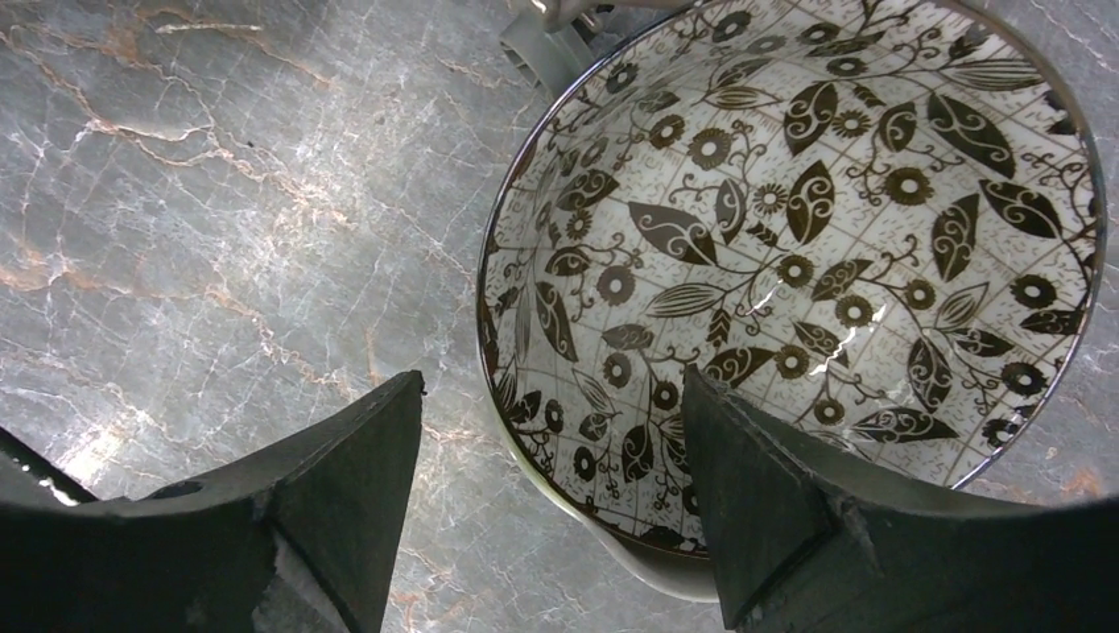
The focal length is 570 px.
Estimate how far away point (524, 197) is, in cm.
11.1
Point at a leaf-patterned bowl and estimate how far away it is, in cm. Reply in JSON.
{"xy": [799, 211], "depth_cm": 14.3}
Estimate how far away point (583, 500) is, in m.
0.125
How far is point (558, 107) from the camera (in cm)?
10.0
